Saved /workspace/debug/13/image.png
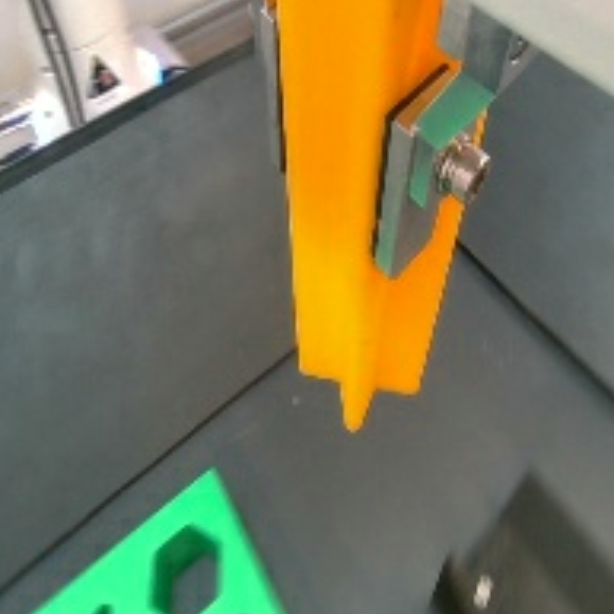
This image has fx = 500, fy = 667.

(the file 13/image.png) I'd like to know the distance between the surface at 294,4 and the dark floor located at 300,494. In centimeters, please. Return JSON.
{"value_cm": 36.2}

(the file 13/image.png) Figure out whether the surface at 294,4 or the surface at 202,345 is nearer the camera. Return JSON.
{"value": "surface at 294,4"}

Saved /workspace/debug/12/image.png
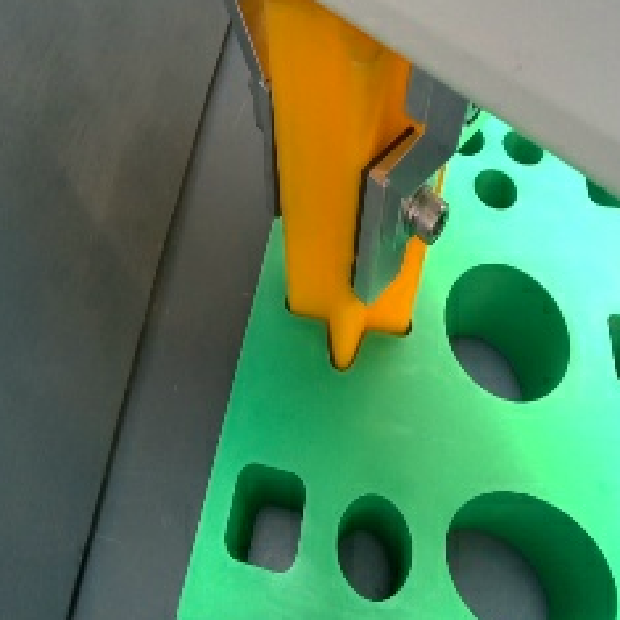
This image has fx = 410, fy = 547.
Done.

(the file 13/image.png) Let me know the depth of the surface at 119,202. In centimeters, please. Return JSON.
{"value_cm": 42.4}

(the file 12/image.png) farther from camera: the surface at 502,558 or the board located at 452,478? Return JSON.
{"value": "surface at 502,558"}

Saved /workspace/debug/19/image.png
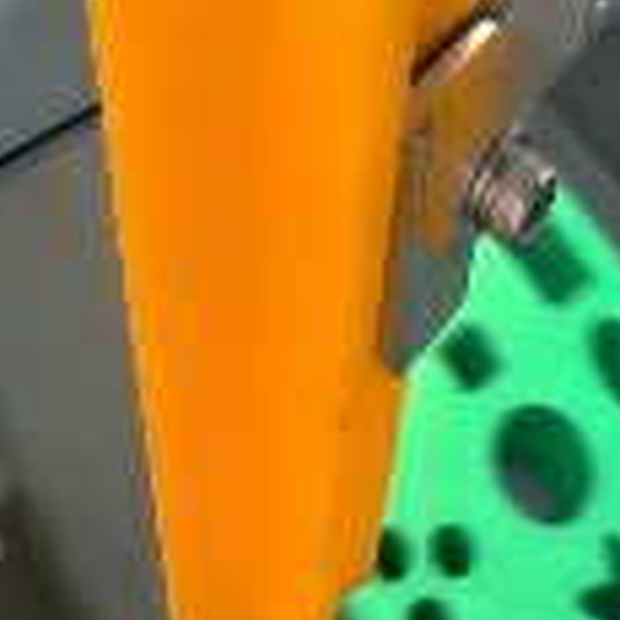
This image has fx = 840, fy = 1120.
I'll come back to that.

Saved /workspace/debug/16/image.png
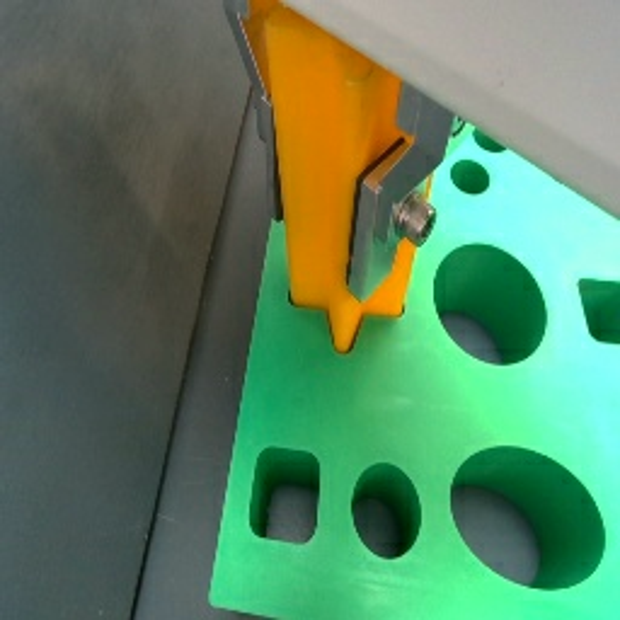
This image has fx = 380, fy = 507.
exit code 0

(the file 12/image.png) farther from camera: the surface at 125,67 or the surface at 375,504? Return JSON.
{"value": "surface at 125,67"}

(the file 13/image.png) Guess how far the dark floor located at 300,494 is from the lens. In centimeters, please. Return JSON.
{"value_cm": 42.7}

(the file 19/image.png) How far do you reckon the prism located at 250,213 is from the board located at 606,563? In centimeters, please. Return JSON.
{"value_cm": 34.3}

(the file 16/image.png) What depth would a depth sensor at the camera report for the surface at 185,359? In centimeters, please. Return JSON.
{"value_cm": 22.5}

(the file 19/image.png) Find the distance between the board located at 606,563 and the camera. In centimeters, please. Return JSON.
{"value_cm": 40.8}

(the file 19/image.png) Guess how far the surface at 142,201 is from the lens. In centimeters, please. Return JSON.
{"value_cm": 11.2}

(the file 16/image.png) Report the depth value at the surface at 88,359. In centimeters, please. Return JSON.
{"value_cm": 18.5}

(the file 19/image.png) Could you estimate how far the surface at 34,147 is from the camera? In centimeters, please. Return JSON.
{"value_cm": 55.6}

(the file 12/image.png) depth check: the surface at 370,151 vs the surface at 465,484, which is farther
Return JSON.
{"value": "surface at 465,484"}

